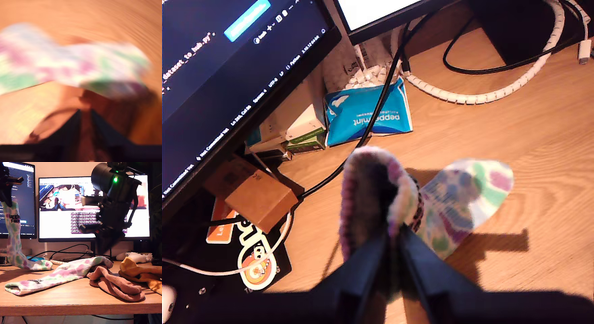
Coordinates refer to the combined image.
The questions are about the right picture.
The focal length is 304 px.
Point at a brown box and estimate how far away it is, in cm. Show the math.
Pixel: (260, 195)
Edges: (237, 211), (265, 172)
Size in the image = sqrt((265 - 237)^2 + (211 - 172)^2) = 48 px
True size ≈ 5.4 cm
Distance = focal length * true size / size in the image = 304 * 5.4 / 48 = 34.2 cm
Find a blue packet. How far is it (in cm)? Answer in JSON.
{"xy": [364, 112], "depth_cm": 39.2}
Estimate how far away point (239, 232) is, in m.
0.38
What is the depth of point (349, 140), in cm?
40.5
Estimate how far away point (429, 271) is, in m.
0.09
